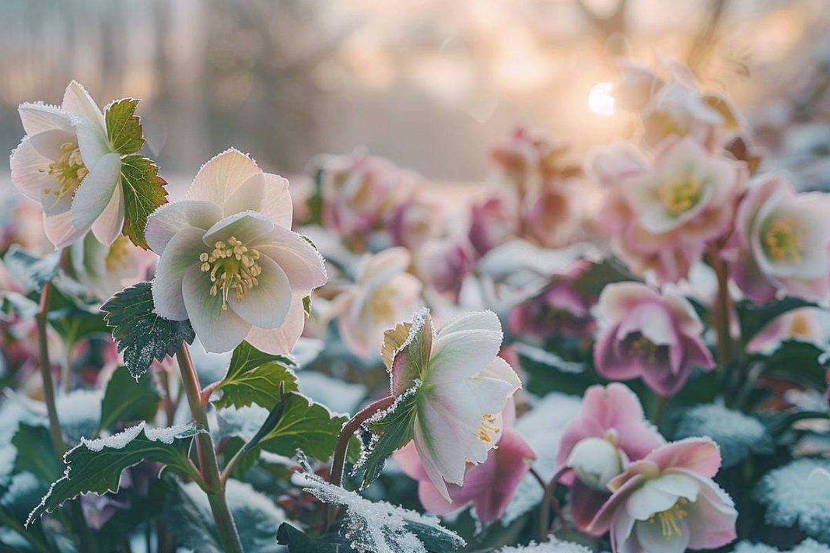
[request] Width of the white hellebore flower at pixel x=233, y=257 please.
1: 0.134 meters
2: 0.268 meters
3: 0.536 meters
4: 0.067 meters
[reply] 4
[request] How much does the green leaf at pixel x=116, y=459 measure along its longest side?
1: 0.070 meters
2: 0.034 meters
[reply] 1
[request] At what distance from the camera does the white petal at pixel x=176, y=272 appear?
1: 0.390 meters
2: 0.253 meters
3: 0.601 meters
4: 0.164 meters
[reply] 1
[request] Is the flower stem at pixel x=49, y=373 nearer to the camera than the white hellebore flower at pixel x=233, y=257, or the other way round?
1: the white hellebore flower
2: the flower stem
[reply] 1
